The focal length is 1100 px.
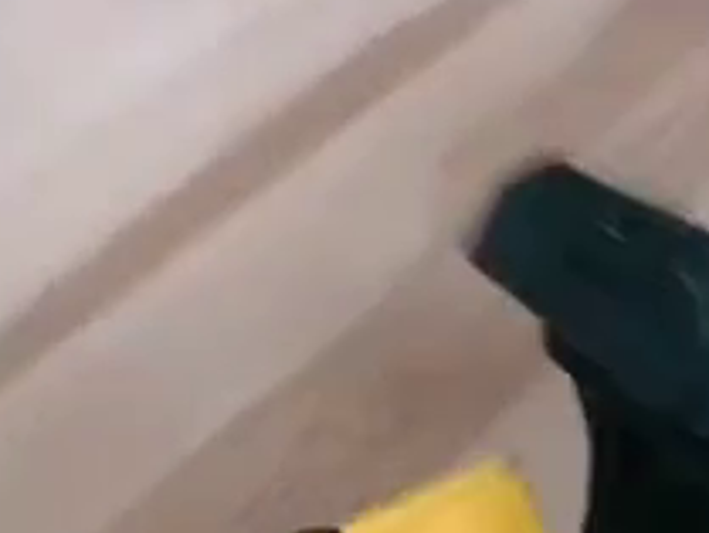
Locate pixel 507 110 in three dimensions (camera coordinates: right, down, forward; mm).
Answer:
(46, -46, 328)

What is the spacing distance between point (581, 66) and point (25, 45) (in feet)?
0.510

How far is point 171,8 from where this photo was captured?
0.329 meters

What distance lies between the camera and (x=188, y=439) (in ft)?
0.935

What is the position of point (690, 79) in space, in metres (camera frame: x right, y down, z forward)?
(0.105, -0.058, 0.338)

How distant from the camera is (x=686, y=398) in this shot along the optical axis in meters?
0.144

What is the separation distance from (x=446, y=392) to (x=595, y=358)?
0.457 feet

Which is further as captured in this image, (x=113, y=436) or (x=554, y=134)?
(x=554, y=134)

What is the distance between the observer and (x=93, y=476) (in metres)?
0.280

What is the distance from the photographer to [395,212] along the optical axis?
313 millimetres

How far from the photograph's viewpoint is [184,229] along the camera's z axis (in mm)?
305

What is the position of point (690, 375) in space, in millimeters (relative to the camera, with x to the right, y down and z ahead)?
(46, 15, 144)

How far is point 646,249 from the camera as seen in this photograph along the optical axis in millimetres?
152

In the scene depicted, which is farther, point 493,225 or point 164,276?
point 164,276

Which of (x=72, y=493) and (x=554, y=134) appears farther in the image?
(x=554, y=134)

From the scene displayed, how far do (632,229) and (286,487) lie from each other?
153 mm

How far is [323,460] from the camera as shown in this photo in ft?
0.937

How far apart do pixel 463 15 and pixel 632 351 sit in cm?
20.6

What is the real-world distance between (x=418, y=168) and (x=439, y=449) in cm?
8.1

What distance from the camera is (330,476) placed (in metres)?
0.284

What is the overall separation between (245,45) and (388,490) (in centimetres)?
13.2

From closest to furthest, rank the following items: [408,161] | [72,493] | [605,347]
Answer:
[605,347]
[72,493]
[408,161]

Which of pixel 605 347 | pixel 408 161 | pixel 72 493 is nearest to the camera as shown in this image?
pixel 605 347
